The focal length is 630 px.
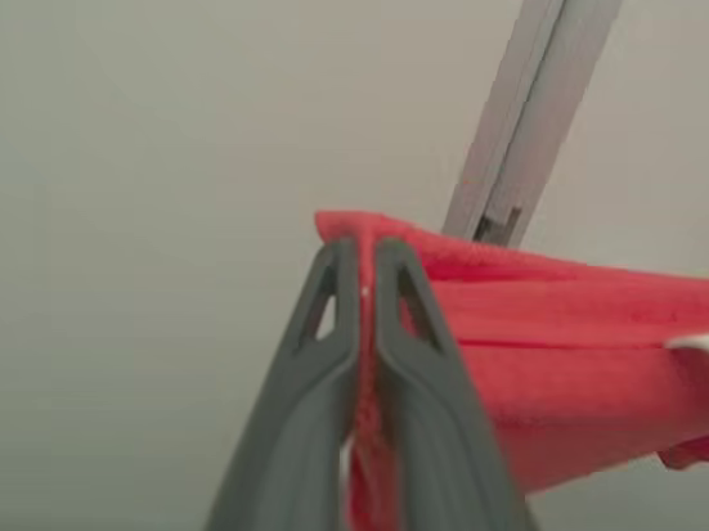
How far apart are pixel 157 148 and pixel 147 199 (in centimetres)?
3.7

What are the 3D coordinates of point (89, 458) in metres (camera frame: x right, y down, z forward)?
(-0.210, 0.153, 0.523)

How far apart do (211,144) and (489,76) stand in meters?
0.19

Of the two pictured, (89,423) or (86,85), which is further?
(89,423)

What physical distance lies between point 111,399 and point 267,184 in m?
0.21

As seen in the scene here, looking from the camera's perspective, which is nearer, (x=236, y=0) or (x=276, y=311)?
(x=236, y=0)

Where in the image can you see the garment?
[588, 346]

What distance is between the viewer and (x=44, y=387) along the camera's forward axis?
488mm

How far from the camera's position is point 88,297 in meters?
0.46

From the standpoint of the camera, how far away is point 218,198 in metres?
0.44

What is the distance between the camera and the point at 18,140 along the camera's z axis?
1.327ft

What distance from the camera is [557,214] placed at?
0.48m

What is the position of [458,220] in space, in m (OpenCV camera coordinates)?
(0.078, -0.035, 0.467)

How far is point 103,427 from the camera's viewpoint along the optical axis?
1.676 feet

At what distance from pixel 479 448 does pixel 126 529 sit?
0.57 m

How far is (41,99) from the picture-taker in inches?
15.55

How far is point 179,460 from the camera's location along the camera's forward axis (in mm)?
536

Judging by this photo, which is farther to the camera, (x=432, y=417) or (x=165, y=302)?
(x=165, y=302)
